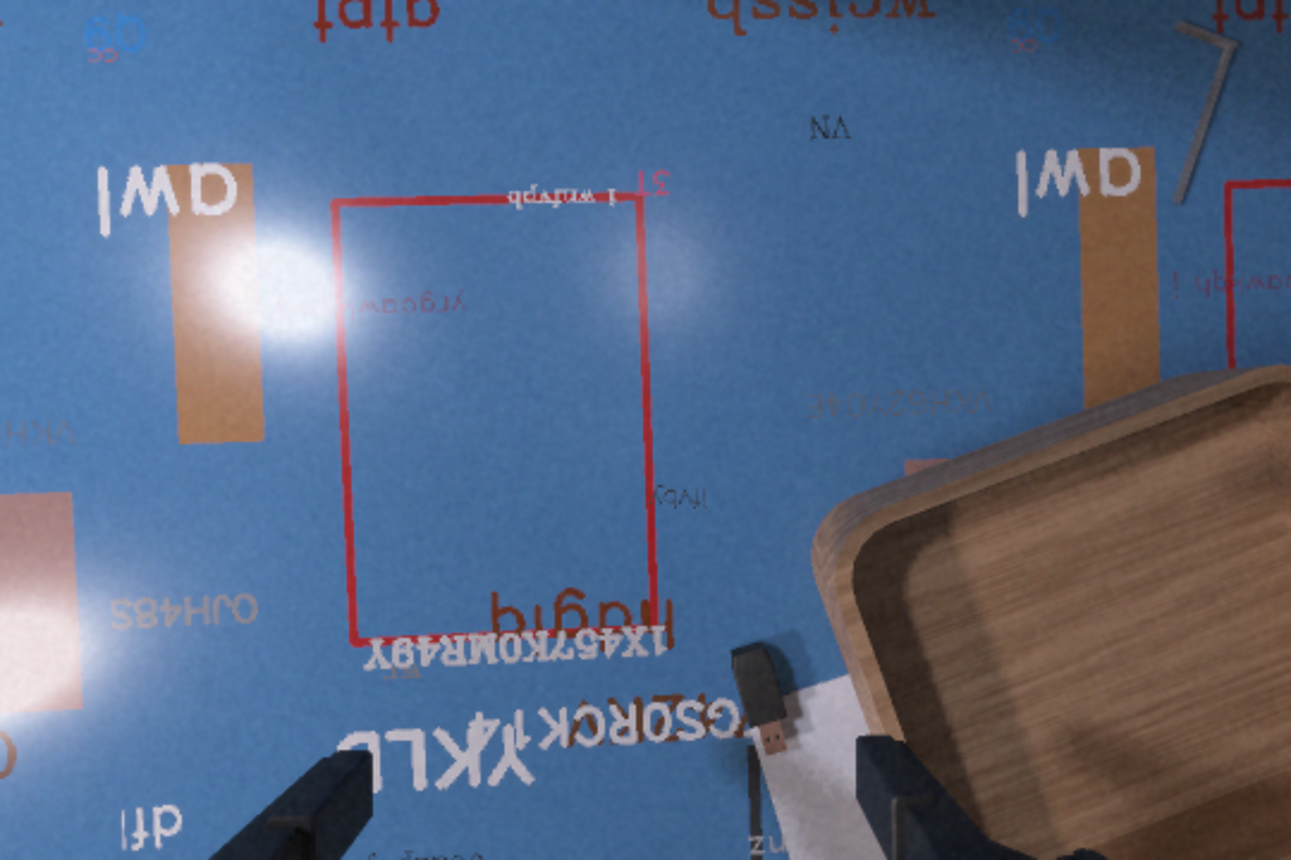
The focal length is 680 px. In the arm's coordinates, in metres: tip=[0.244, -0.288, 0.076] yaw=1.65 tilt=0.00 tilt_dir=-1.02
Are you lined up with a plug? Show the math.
Plug: at (759, 693)
Going straight down, the gripper lands at: (639, 616)
Error right in the picture ≈ 0.043 m
Error up in the picture ≈ -0.025 m
Picture right, in the arm's axes = (cos(yaw), sin(yaw)) = (cos(1.65), sin(1.65)) = (-0.079, 0.997)
Picture up, in the arm's axes = (-sin(yaw), cos(yaw)) = (-0.997, -0.079)
Move = error right × picture right + error up × picture up = 0.043 × (-0.079, 0.997) + (-0.025) × (-0.997, -0.079) = (0.022, 0.045) m
Goal = tip + move = (0.244, -0.288) + (0.022, 0.045) = (0.266, -0.243) m
Distance to move = √(0.022² + 0.045²) = 0.050 m
Lined up (within 0.02 m)? 0.050 ≥ 0.02, so no
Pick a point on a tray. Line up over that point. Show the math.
Tray: at (1148, 629)
Going straight down, the gripper lands at: (639, 616)
Error right in the picture ≈ 0.192 m
Error up in the picture ≈ -0.007 m
Picture right, in the arm's axes = (cos(yaw), sin(yaw)) = (cos(1.65), sin(1.65)) = (-0.079, 0.997)
Picture up, in the arm's axes = (-sin(yaw), cos(yaw)) = (-0.997, -0.079)
Move = error right × picture right + error up × picture up = 0.192 × (-0.079, 0.997) + (-0.007) × (-0.997, -0.079) = (-0.008, 0.192) m
Goal = tip + move = (0.244, -0.288) + (-0.008, 0.192) = (0.236, -0.096) m
Distance to move = √((-0.008)² + 0.192²) = 0.192 m
Lined up to begin with (within 0.02 m)? 0.192 ≥ 0.02, so no
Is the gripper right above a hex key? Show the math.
Hex key: at (1210, 101)
Going straight down, the gripper lands at: (639, 616)
Error right in the picture ≈ 0.216 m
Error up in the picture ≈ 0.193 m
Picture right, in the arm's axes = (cos(yaw), sin(yaw)) = (cos(1.65), sin(1.65)) = (-0.079, 0.997)
Picture up, in the arm's axes = (-sin(yaw), cos(yaw)) = (-0.997, -0.079)
Move = error right × picture right + error up × picture up = 0.216 × (-0.079, 0.997) + 0.193 × (-0.997, -0.079) = (-0.209, 0.200) m
Goal = tip + move = (0.244, -0.288) + (-0.209, 0.200) = (0.035, -0.088) m
Distance to move = √((-0.209)² + 0.200²) = 0.289 m
Lined up (within 0.02 m)? 0.289 ≥ 0.02, so no
